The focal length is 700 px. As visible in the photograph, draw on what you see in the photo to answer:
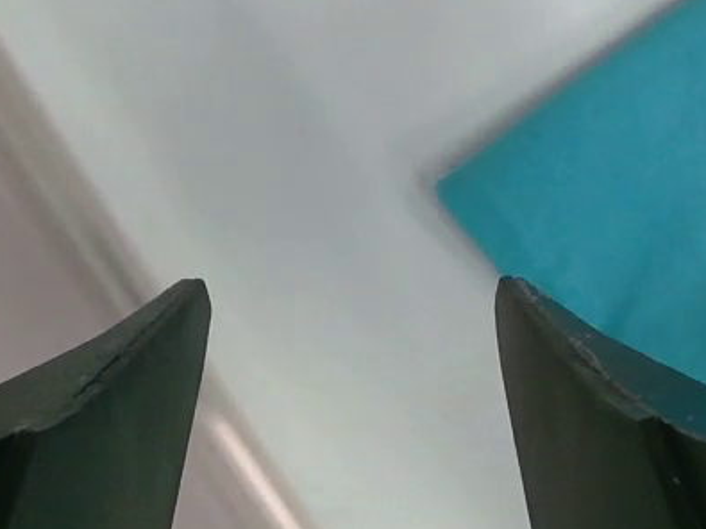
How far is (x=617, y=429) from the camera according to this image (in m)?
0.08

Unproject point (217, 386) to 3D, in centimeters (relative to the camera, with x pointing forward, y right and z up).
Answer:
(33.1, -6.4, -5.6)

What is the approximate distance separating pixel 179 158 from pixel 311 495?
16.6 centimetres

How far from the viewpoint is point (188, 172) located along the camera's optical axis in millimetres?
299

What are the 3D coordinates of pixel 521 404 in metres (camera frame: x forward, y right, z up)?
(0.132, 0.031, -0.026)

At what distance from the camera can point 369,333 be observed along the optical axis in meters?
0.29

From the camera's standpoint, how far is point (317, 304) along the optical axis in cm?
29.7

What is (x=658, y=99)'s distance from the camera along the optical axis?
0.749 feet

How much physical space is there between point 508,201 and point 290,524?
0.20 m

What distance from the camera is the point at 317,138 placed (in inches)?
10.82

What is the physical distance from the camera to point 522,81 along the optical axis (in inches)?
9.52

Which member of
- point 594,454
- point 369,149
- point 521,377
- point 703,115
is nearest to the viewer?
point 594,454

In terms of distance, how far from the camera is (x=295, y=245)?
292 millimetres

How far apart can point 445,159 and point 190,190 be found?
0.11 metres

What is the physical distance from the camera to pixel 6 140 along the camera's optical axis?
1.187 ft

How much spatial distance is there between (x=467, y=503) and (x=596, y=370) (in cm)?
22.3

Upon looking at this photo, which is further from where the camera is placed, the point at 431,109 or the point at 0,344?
the point at 0,344

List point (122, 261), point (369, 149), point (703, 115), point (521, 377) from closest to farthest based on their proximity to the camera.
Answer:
point (521, 377), point (703, 115), point (369, 149), point (122, 261)

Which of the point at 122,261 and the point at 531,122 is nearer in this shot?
the point at 531,122

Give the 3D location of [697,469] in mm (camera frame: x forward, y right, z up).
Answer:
(64, 31, -18)

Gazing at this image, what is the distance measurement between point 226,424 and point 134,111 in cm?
15.3

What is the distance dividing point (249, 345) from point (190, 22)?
141 mm
